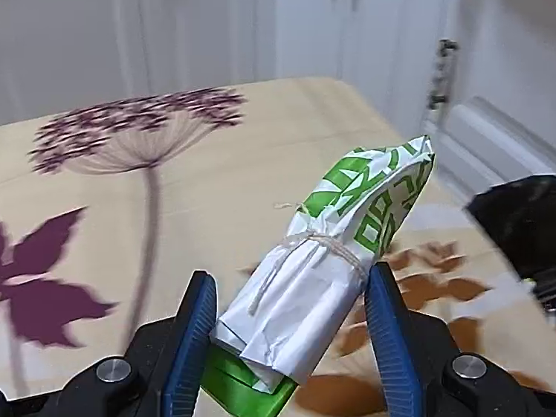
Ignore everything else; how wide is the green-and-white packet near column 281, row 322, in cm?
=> 2.4 cm
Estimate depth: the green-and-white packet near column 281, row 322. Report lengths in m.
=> 0.102 m
